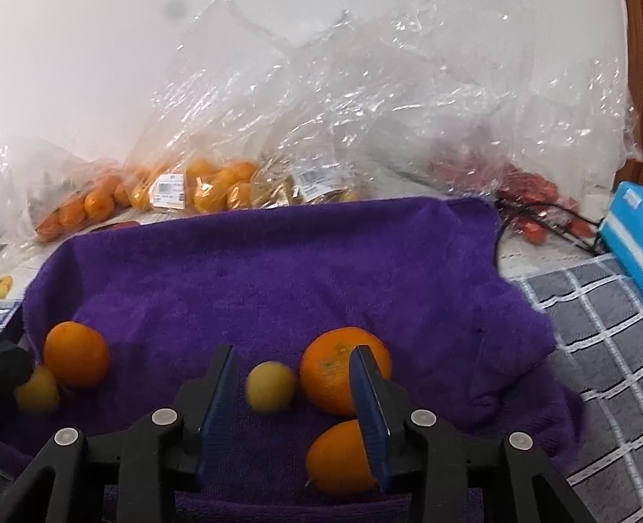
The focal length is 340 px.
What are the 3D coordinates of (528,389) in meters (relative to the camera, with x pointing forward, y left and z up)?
(0.122, -0.094, -0.056)

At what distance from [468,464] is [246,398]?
0.398 ft

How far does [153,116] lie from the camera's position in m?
0.317

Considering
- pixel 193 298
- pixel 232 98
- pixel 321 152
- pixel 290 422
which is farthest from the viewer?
pixel 232 98

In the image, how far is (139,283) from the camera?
0.238m

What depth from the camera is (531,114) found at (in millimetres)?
313

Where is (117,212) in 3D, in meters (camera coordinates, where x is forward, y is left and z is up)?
(0.366, 0.257, 0.064)

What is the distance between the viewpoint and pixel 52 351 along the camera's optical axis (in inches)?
5.50

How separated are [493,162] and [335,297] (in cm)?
18.1

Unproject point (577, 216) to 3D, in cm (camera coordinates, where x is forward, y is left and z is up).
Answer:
(25.5, -25.1, 4.5)

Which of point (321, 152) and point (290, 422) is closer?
point (290, 422)

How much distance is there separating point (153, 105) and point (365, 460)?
0.375m

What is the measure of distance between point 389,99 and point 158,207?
10.13 inches

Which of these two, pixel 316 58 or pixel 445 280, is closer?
pixel 445 280

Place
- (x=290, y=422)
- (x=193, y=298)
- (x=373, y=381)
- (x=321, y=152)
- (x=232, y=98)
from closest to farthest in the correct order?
(x=373, y=381) → (x=290, y=422) → (x=193, y=298) → (x=321, y=152) → (x=232, y=98)

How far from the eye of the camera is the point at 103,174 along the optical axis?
0.357 metres

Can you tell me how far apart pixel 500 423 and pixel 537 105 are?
37.2cm

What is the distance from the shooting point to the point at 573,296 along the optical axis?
19.0 cm

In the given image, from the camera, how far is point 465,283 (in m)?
0.185

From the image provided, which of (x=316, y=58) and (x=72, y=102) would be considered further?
(x=72, y=102)

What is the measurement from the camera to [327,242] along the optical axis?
0.820 feet

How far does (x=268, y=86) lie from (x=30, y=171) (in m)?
0.280

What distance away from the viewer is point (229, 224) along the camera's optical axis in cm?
25.0
